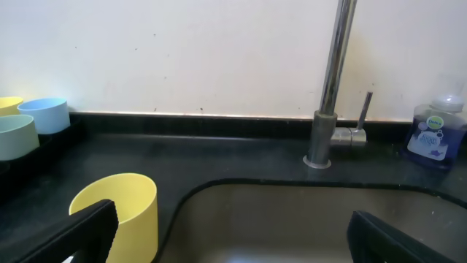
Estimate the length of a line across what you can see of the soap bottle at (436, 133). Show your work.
Actual span ~ 12.8 cm
Edges: (426, 166), (448, 94)
Span in pixels = sqrt((448 - 426)**2 + (166 - 94)**2) = 75 px
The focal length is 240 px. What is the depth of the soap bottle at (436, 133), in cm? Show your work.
Distance from the camera = focal length * actual span / span in pixels = 240 * 12.8 / 75 = 41.0 cm
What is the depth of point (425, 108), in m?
0.422
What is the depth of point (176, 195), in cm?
34.9
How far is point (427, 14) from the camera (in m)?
0.407
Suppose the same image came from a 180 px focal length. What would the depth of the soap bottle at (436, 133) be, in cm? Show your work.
Distance from the camera = focal length * actual span / span in pixels = 180 * 12.8 / 75 = 30.7 cm
